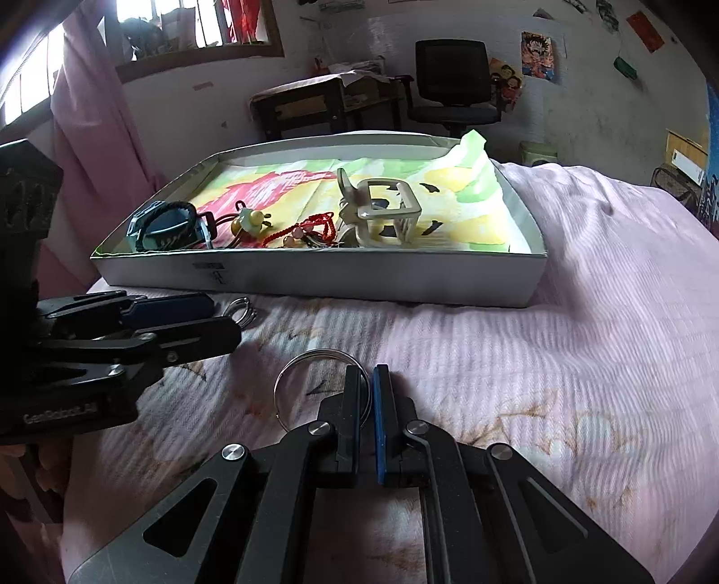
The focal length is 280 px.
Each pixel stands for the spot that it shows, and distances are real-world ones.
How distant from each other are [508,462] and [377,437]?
0.139ft

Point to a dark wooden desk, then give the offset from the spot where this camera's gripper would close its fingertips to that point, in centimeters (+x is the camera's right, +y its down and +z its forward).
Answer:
[314,103], offset (-17.6, -78.0, 69.2)

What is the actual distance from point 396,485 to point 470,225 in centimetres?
17.6

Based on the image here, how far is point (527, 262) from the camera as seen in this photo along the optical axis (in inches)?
4.39

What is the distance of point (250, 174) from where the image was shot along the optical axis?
1.022 ft

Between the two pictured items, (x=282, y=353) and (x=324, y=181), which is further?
(x=324, y=181)

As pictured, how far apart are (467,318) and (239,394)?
113 millimetres

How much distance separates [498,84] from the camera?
1.029 metres

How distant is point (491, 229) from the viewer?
0.178 metres

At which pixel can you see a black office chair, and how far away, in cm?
(454, 85), 122.4 cm

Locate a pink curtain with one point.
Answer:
(90, 126)

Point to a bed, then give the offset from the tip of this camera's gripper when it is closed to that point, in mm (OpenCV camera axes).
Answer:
[561, 314], offset (115, -30, 0)

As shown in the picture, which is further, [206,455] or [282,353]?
[282,353]

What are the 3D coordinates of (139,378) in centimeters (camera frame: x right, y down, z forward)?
(-7.8, 2.7, 7.1)

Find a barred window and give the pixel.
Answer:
(188, 22)

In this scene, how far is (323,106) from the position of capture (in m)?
0.822

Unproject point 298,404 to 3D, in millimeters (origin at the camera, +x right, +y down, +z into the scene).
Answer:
(-27, 44, 112)

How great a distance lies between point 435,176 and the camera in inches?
10.15

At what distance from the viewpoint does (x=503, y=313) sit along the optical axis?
0.129 metres

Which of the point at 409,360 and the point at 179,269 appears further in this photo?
the point at 179,269

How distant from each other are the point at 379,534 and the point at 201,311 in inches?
5.71

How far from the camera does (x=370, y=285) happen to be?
0.447ft
